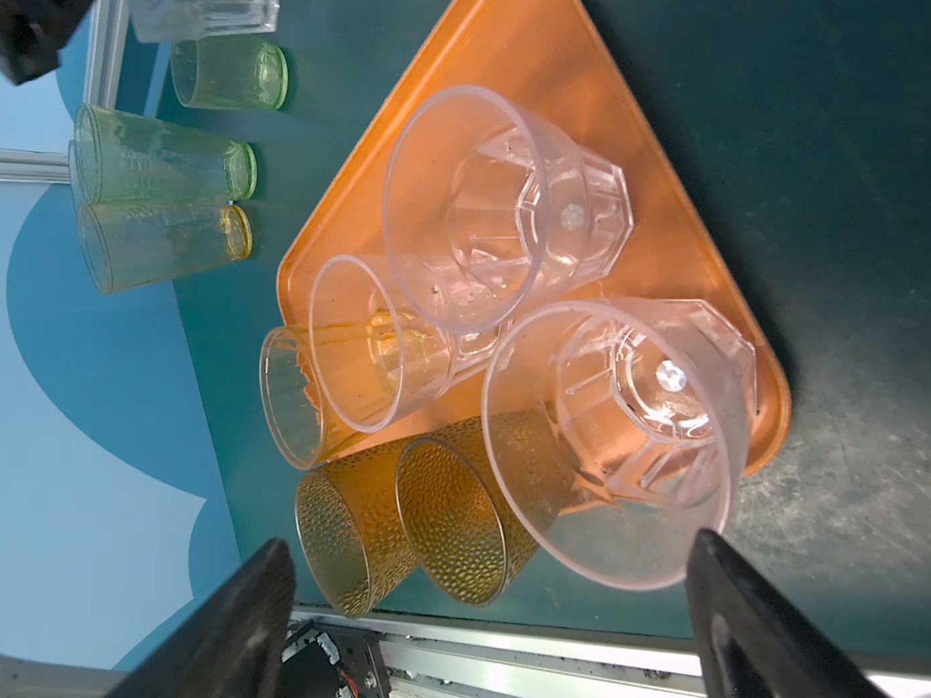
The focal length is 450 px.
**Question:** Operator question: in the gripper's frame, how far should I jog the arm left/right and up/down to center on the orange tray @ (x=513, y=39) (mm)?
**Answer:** Move the gripper 22 mm right and 97 mm up.

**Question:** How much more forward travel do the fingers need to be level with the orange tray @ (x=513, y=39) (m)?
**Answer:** 0.222 m in the pointing direction.

